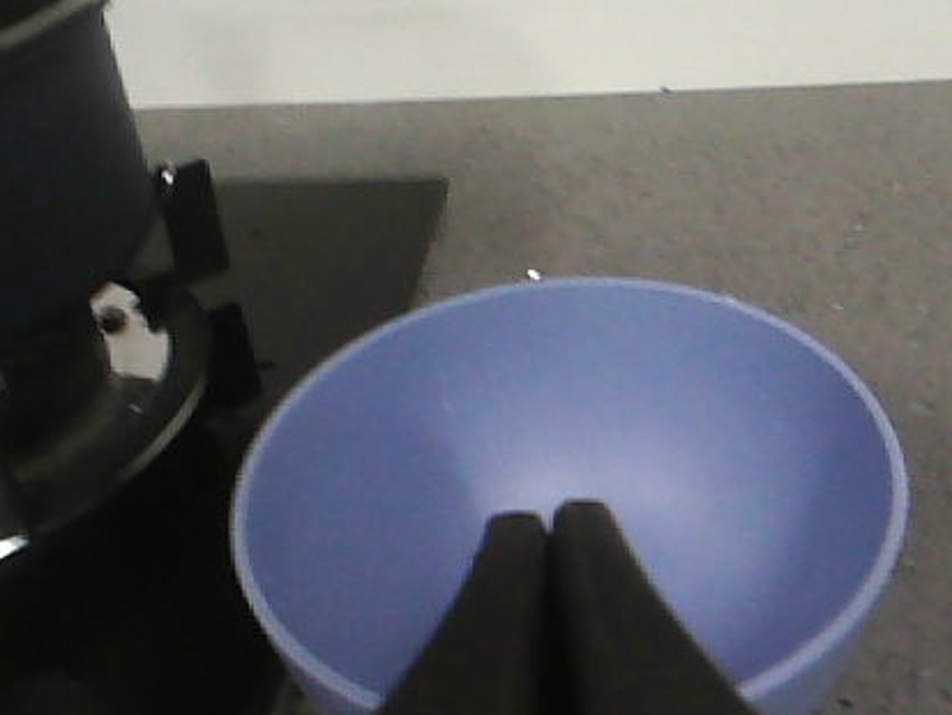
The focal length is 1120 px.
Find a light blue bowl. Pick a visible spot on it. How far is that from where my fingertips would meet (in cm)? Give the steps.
Where the fingertips would meet: pixel (563, 589), depth ~ 11.7 cm
Light blue bowl: pixel (741, 455), depth ~ 31.6 cm
Ahead = object depth - fingertip depth = 31.6 - 11.7 = 19.9 cm
Right of the fingertips ~ 5.1 cm
Down from the fingertips ~ 1.6 cm
Straight-line distance = sqrt(ahead**2 + right**2 + down**2) = sqrt(19.9**2 + 5.1**2 + 1.6**2) = 20.6 cm
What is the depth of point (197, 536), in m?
0.342
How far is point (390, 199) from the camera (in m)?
0.515
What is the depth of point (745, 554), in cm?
30.4
